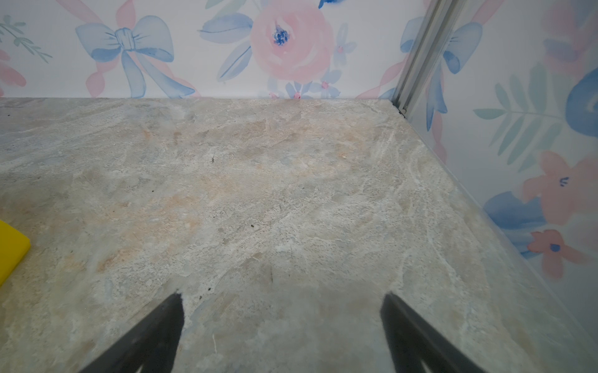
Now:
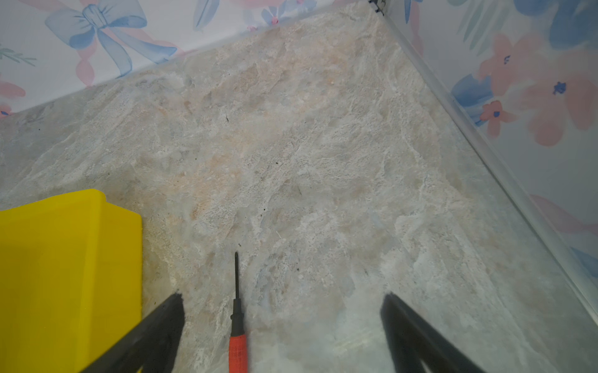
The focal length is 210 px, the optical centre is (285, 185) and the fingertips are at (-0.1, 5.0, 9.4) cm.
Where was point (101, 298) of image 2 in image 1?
out of view
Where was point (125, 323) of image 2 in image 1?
out of view
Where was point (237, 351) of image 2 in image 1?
out of view
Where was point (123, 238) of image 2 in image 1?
out of view
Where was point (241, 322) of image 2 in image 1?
out of view
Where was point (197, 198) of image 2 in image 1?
[124, 241]
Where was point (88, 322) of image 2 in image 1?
out of view
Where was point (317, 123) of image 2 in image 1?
[317, 193]
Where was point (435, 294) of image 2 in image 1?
out of view
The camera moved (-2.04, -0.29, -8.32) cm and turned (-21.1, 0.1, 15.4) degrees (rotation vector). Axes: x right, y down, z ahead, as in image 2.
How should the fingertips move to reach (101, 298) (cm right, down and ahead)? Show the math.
Same point in image 1: out of view, so can't triangulate
Depth: about 19.6 cm
Right of the camera: about -17.2 cm
Down from the camera: about 9.9 cm
Offset = (right, down, depth) - fingertips = (-17.2, 9.9, 19.6) - (-0.1, 5.0, 9.4) = (-17.1, 4.9, 10.2) cm
Would closing now pinch that exact spot? no
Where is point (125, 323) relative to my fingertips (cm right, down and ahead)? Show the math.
Same point in image 1: out of view, so can't triangulate
Depth: about 21.8 cm
Right of the camera: about -16.7 cm
Down from the camera: about 13.5 cm
Offset = (right, down, depth) - fingertips = (-16.7, 13.5, 21.8) - (-0.1, 5.0, 9.4) = (-16.6, 8.5, 12.4) cm
Would closing now pinch that exact spot? no
